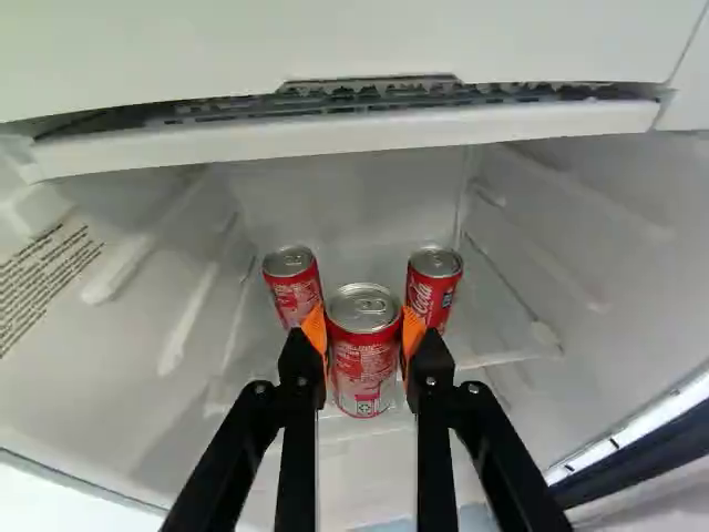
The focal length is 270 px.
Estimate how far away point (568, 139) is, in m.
0.258
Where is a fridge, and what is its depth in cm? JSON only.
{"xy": [183, 141], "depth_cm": 12.6}
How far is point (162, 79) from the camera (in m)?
0.104
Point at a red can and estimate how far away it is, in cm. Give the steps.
Location: (434, 272)
Opposite edges: (406, 278), (453, 293)
Size in pixels = √((453 − 406)² + (293 − 278)²) = 49 px
Real size ≈ 4.9 cm
Depth = focal length × real size / size in pixels = 270 × 4.9 / 49 = 27.0 cm
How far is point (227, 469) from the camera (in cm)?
9.1
